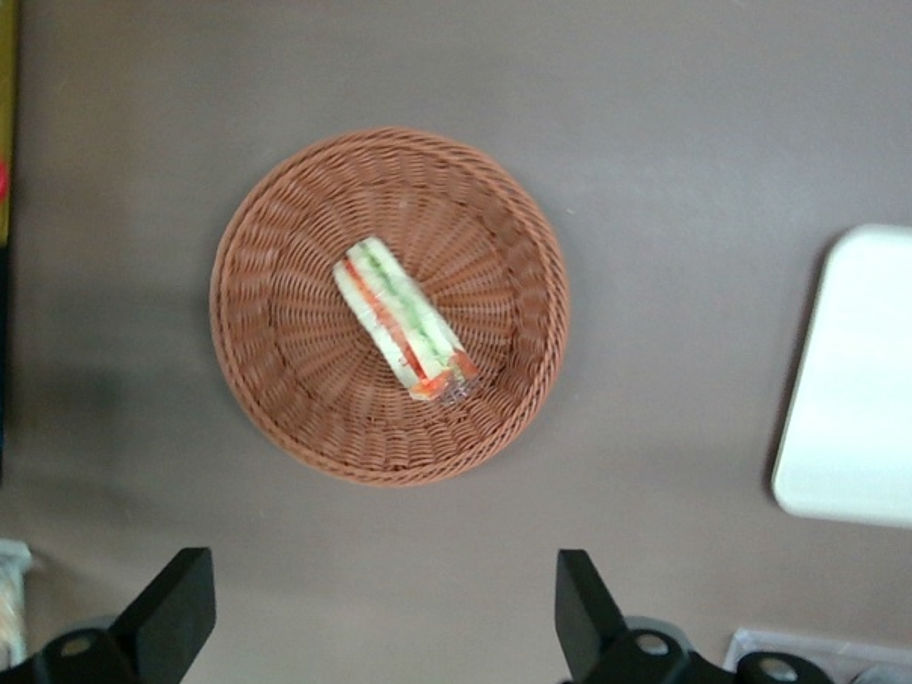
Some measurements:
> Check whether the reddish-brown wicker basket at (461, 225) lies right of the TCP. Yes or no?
Yes
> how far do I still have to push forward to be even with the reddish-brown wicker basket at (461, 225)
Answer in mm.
361
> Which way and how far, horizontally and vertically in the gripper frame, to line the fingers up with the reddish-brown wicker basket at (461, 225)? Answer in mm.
right 38, up 118
